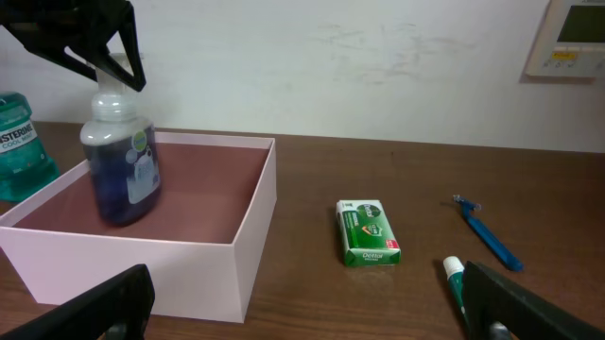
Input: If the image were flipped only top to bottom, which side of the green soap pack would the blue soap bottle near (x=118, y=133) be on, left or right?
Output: left
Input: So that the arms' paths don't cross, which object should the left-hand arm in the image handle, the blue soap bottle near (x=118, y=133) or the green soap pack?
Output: the blue soap bottle
